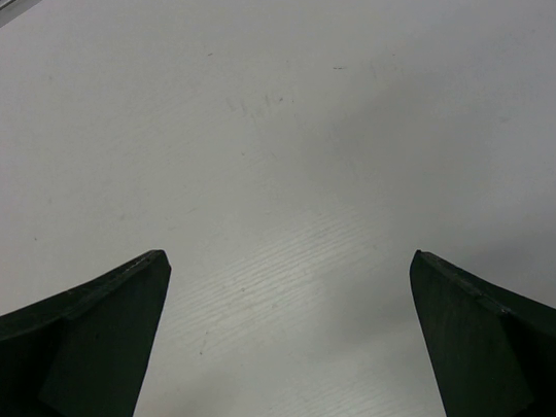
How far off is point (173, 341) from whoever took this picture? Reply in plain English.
The z-distance from the camera to point (173, 341) is 0.346 m.
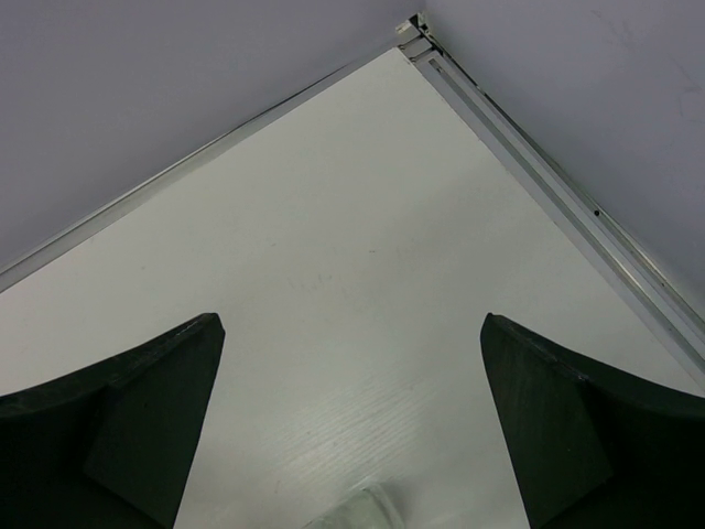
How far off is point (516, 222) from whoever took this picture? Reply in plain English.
The z-distance from the camera to point (516, 222) is 0.465 m.
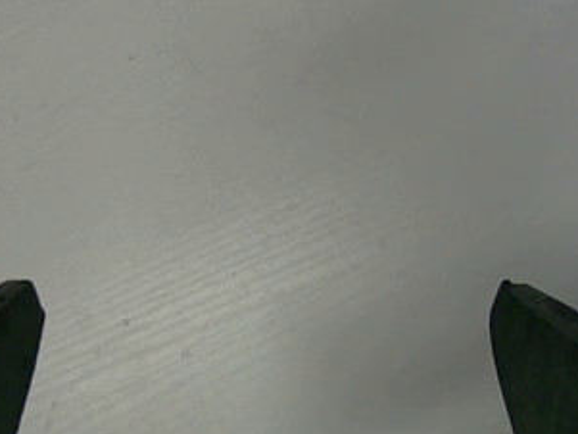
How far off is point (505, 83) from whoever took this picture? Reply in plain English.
The z-distance from the camera to point (505, 83) is 0.308 m.
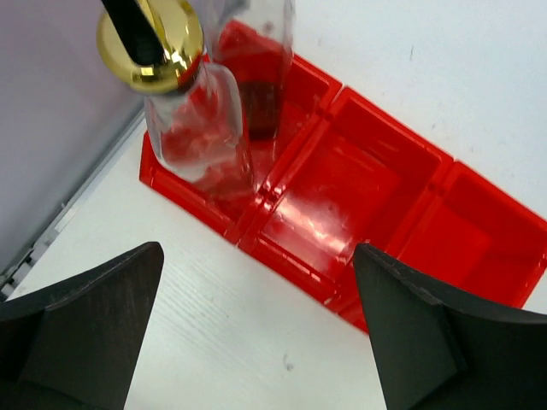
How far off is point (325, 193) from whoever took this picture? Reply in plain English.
The z-distance from the camera to point (325, 193) is 0.366 m.
